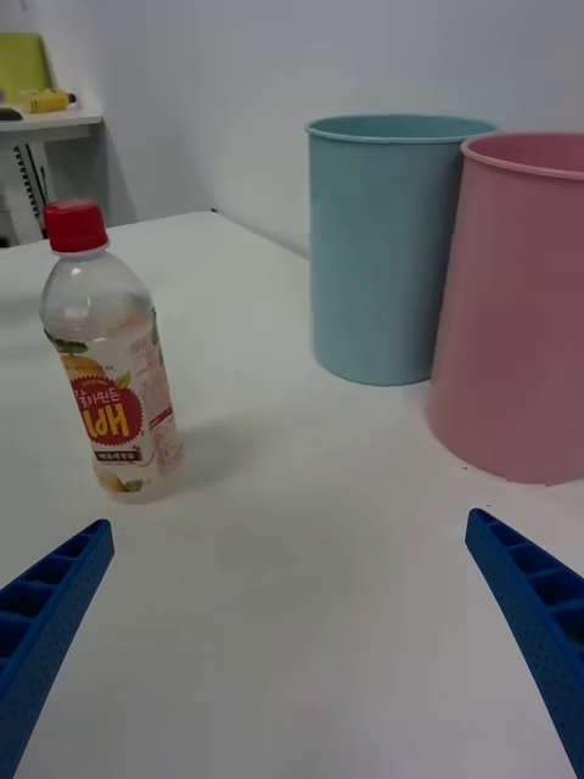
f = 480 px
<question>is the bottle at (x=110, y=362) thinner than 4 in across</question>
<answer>Yes.</answer>
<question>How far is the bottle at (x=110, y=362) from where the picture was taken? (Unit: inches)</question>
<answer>11.4</answer>
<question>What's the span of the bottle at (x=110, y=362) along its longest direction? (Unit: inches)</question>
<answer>7.7</answer>
